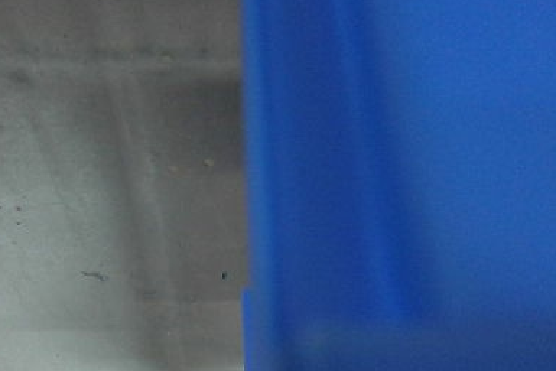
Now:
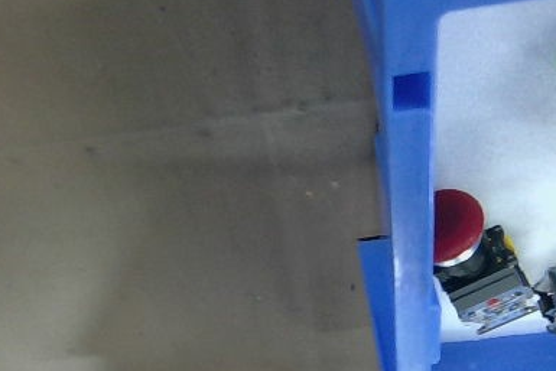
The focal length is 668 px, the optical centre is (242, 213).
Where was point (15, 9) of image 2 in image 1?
out of view
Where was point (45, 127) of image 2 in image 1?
out of view
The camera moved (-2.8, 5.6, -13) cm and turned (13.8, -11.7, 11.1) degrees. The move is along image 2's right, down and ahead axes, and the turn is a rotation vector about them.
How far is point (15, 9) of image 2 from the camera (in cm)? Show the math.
In image 1: out of view, so can't triangulate
Depth by eye ≈ 31.4 cm
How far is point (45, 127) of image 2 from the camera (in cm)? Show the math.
In image 1: out of view, so can't triangulate
Depth by eye ≈ 35.5 cm
